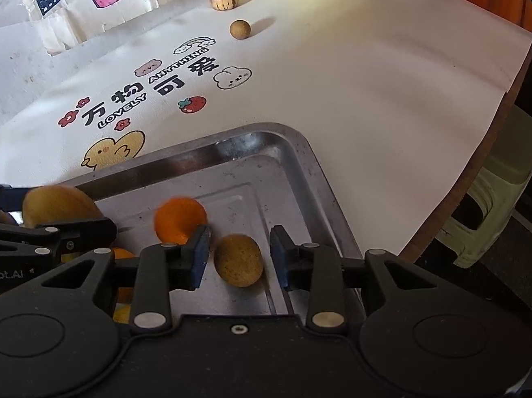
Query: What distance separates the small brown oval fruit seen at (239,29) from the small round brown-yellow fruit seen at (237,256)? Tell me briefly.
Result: Somewhere around 29.8 centimetres.
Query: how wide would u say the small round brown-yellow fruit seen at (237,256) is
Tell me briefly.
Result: About 2.6 centimetres across.
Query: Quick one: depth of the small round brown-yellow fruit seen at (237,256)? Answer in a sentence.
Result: The depth is 15.4 centimetres.
